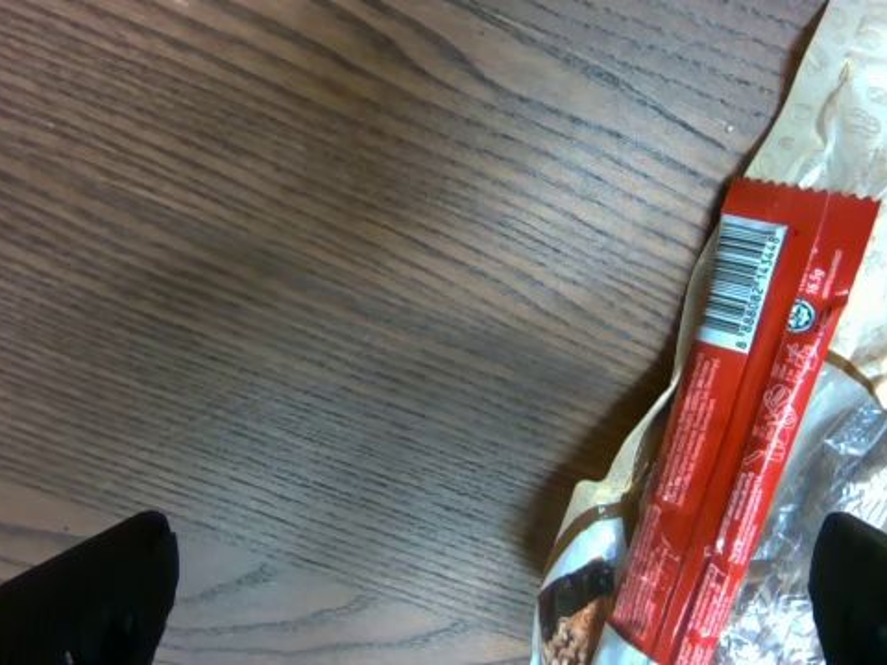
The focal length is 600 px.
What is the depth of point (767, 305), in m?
0.14
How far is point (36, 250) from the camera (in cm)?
15.1
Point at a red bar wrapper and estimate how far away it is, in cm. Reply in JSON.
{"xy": [793, 231], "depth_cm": 14.4}
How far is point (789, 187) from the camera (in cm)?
14.6
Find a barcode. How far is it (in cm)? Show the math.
Pixel: (749, 239)
Opposite edges: (724, 345), (755, 220)
Span in pixels = sqrt((755 - 724)**2 + (345 - 220)**2) = 129 px
Real span ~ 3.2 cm
Depth = focal length * real span / span in pixels = 600 * 3.2 / 129 = 14.9 cm
